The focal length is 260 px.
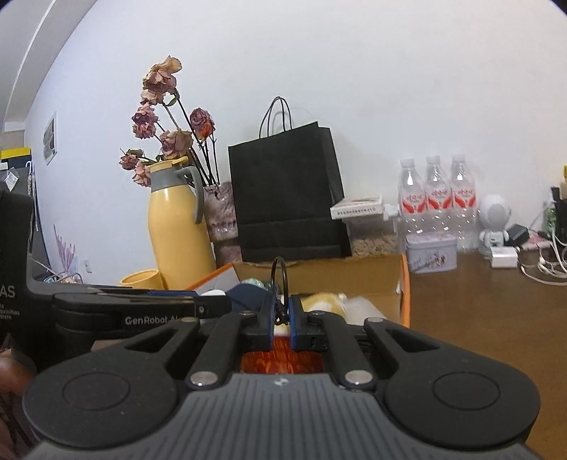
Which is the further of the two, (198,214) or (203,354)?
(198,214)

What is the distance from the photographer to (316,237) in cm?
56.9

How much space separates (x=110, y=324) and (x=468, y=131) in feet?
2.28

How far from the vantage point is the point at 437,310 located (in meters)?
0.33

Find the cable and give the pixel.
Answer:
[279, 276]

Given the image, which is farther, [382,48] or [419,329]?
[382,48]

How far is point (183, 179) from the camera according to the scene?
566 mm

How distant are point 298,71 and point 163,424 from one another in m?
0.73

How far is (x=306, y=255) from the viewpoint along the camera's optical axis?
0.59 meters

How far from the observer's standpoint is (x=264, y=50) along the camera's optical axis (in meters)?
0.61

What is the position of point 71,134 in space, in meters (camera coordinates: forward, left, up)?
(1.167, 1.323, 0.642)

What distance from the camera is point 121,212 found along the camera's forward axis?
104.7 cm

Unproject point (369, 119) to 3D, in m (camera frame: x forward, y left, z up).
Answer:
(0.563, -0.207, 0.279)

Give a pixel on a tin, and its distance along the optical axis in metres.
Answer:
(431, 253), 0.453 metres

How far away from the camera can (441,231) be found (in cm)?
48.7

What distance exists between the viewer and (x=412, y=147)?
53.9 cm

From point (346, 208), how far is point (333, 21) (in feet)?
1.70

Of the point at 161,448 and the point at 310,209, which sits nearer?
the point at 161,448

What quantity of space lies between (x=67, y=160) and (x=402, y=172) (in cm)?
184.5
